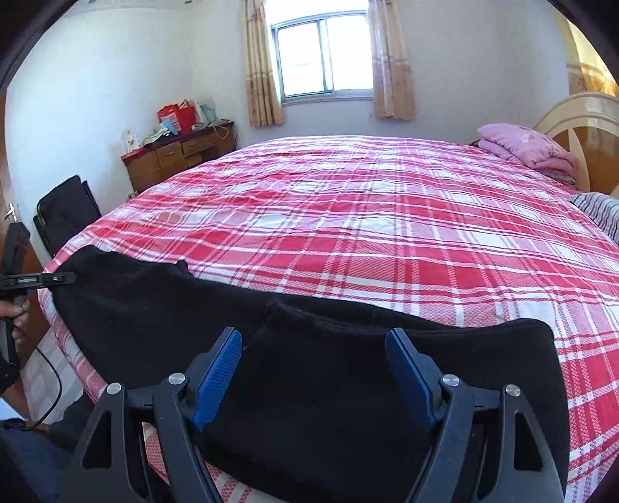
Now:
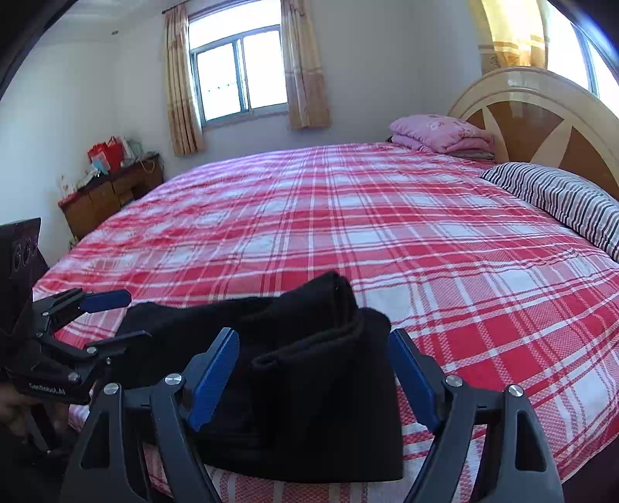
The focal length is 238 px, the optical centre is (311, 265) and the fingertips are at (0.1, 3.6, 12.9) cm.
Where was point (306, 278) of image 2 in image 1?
[447, 274]
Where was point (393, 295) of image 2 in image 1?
[541, 311]
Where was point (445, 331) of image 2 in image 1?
[584, 358]
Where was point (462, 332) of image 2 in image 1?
[594, 361]
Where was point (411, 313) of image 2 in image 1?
[558, 335]
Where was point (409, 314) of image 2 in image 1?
[556, 335]
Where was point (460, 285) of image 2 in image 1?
[587, 312]
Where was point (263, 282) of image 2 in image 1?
[396, 269]
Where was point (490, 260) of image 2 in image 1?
[602, 291]
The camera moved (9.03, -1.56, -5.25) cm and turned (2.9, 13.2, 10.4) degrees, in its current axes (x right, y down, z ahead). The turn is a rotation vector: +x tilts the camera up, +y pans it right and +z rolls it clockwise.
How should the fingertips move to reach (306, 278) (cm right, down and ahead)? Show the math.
Same point in image 1: (447, 274)
Lens distortion: too large to triangulate
Depth by eye ~ 28.5 cm
Right of the camera = (x - centre x) * depth / focal length = (306 - 311) * 28.5 / 238 = -0.6 cm
Down from the camera = (y - centre y) * depth / focal length = (278 - 265) * 28.5 / 238 = 1.6 cm
Offset = (right, down, depth) - fingertips = (-0.6, 1.6, 28.5) - (0.1, 3.6, 12.9) = (-0.7, -2.0, 15.6) cm
Between the fingers? no
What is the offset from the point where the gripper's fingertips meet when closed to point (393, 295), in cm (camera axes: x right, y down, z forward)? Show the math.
Same point in image 1: (541, 311)
Lens distortion: too large to triangulate
Depth by eye ~ 22.5 cm
Right of the camera ~ 8.1 cm
Down from the camera ~ 3.0 cm
Offset = (right, down, depth) - fingertips = (8.1, 3.0, 22.5) - (0.1, 3.6, 12.9) = (8.0, -0.6, 9.6) cm
Between the fingers? no
